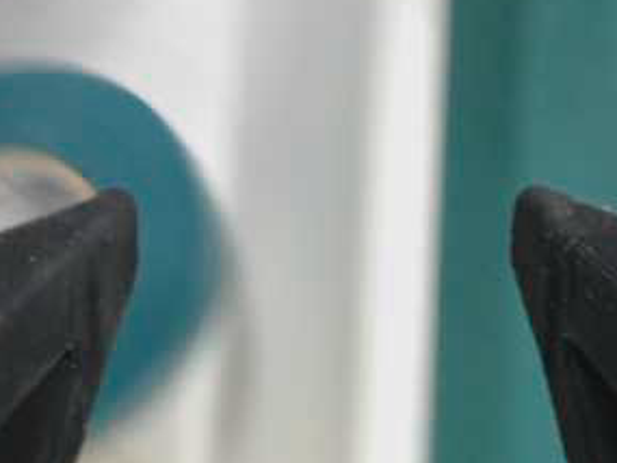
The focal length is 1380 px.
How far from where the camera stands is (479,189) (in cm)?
25.5

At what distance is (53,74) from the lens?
9.84 inches

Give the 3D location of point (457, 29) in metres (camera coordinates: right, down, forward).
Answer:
(0.029, -0.039, 0.263)

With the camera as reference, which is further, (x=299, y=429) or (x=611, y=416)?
(x=299, y=429)

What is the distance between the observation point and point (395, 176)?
218 mm

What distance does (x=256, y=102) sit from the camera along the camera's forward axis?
0.867 ft

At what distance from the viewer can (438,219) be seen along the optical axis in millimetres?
255

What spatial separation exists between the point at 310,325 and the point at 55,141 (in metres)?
0.057

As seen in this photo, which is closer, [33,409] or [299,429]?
[33,409]

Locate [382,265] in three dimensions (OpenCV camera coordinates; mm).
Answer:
(11, 5, 214)

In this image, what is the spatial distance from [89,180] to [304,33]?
0.052 meters

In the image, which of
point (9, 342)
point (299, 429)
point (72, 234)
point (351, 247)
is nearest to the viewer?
point (9, 342)

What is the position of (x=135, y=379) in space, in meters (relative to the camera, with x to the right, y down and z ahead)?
(-0.030, 0.026, 0.239)

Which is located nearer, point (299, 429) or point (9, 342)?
point (9, 342)

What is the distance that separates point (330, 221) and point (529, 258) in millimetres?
104

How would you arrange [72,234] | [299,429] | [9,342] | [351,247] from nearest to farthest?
[9,342] → [72,234] → [351,247] → [299,429]

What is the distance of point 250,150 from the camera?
262 mm

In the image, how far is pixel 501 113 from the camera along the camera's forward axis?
0.847 ft

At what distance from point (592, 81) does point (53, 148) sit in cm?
10.0

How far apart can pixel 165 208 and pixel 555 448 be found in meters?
0.080

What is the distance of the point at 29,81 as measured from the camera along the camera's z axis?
0.250m

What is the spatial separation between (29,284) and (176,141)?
110 mm

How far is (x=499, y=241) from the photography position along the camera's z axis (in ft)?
0.830
